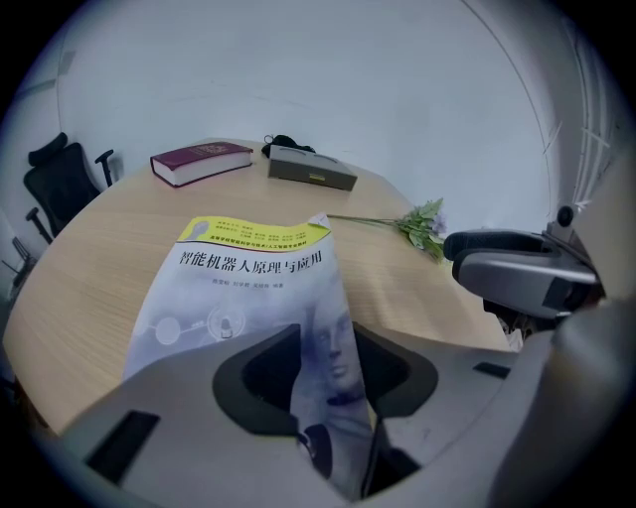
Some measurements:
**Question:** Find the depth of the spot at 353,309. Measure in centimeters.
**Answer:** approx. 16.0 centimeters

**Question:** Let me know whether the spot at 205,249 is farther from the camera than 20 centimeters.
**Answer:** no

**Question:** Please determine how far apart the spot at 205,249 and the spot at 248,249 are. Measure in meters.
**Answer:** approx. 0.048 meters

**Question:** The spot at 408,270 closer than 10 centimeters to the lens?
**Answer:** no

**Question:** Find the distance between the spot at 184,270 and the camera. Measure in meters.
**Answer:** approx. 0.114 meters

